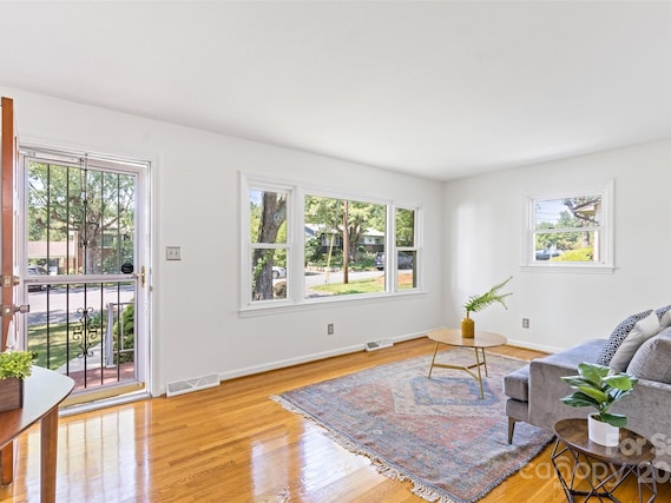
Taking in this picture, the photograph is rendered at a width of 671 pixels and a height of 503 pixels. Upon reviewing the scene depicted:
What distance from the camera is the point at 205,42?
2.06m

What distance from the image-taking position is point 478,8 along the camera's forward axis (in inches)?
67.5

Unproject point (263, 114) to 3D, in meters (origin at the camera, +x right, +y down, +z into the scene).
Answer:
(-0.59, -1.13, 3.09)

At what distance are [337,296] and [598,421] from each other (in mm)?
3188

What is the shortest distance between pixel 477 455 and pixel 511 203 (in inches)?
141

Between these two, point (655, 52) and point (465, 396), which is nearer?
point (655, 52)

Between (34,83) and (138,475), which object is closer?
(138,475)

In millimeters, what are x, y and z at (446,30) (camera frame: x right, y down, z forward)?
(574, -1144, 1884)

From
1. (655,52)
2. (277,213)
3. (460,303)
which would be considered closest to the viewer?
(655,52)

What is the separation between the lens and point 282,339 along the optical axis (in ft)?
13.1

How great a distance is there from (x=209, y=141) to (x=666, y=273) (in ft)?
15.4

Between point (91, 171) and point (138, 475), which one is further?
point (91, 171)

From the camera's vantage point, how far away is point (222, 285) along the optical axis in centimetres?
361

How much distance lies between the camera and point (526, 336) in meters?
4.66

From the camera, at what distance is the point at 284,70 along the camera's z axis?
2331 mm

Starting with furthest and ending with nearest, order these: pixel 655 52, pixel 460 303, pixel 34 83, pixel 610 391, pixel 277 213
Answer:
pixel 460 303 → pixel 277 213 → pixel 34 83 → pixel 655 52 → pixel 610 391

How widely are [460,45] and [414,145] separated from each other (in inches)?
73.3

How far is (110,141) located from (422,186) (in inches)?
155

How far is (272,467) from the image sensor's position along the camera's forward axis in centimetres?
215

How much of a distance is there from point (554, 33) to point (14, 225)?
3.17 m

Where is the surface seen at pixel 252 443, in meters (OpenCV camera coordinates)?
(-0.53, 1.25, 2.42)

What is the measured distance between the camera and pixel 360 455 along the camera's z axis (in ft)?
7.39

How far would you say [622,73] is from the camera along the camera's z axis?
2.28 meters
